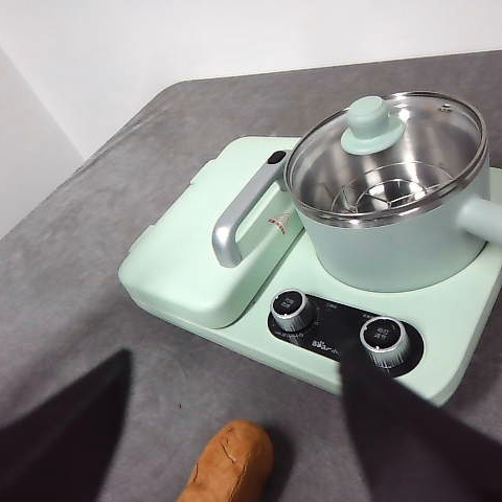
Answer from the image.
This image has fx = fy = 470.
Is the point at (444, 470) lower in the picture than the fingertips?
Yes.
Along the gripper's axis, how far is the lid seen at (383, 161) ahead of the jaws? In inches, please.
~11 inches.
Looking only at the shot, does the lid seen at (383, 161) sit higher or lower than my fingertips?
Higher.
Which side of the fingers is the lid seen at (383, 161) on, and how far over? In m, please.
Right: 0.12 meters.
